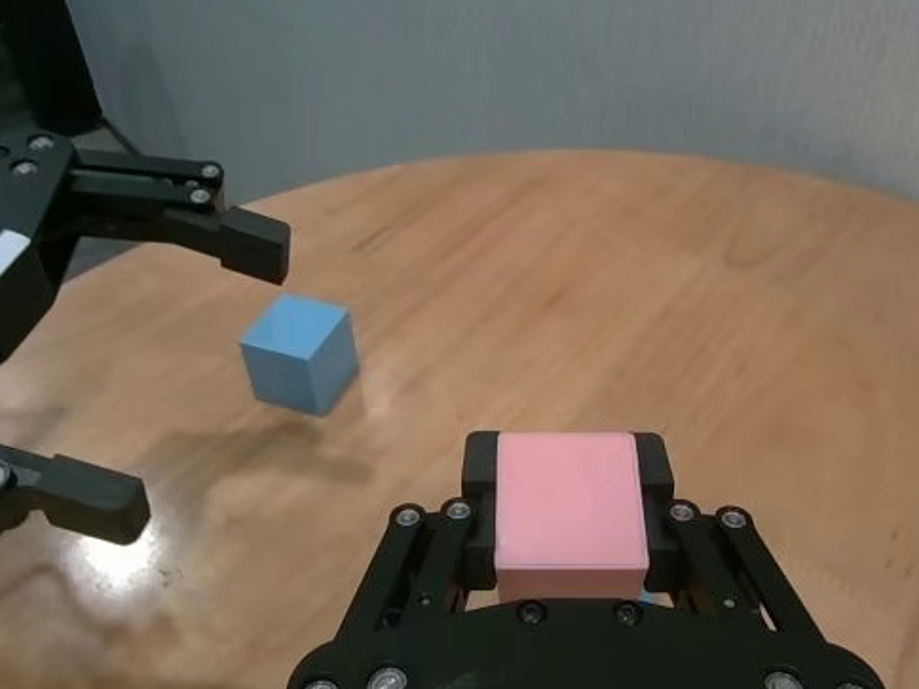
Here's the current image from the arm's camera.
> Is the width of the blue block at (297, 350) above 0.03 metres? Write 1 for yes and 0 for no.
1
